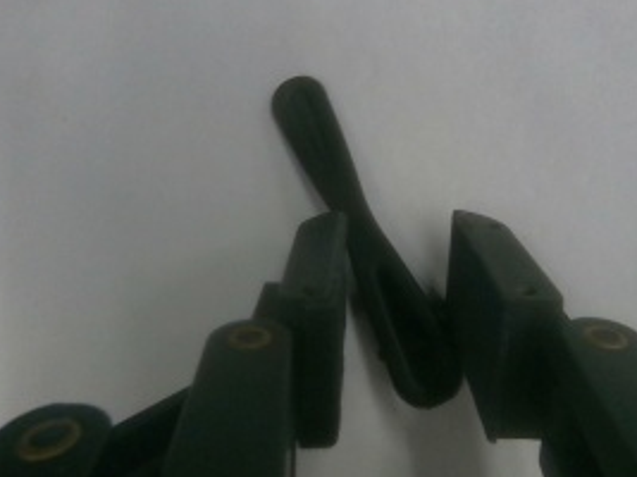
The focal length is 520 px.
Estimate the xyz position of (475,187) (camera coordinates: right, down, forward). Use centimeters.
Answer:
(3.8, -1.2, 12.1)

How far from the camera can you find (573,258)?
11.5 cm

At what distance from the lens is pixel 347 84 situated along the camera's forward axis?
13.1cm

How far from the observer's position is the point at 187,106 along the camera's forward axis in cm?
13.3

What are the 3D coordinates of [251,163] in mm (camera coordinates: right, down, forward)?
(-16, -18, 128)

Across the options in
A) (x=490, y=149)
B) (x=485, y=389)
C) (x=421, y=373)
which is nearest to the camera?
(x=485, y=389)

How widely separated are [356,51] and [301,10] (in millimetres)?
19

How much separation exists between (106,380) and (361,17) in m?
0.108

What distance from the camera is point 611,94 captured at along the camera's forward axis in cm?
12.4

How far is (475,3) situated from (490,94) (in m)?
0.027

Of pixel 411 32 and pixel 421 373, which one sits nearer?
pixel 421 373

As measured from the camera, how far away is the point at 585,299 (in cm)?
11.3

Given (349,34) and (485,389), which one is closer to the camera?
(485,389)

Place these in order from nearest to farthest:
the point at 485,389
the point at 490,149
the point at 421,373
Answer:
the point at 485,389
the point at 421,373
the point at 490,149

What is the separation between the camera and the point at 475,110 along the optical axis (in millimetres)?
126

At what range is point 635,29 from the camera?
127mm

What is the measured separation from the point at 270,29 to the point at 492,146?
6.5 centimetres

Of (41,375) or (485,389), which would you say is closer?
(485,389)

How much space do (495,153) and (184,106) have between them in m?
0.079

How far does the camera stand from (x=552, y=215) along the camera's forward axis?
118 millimetres

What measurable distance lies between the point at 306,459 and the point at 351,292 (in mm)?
40

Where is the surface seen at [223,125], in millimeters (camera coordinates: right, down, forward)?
(-24, -29, 131)

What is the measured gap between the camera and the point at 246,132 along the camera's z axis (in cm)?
13.0
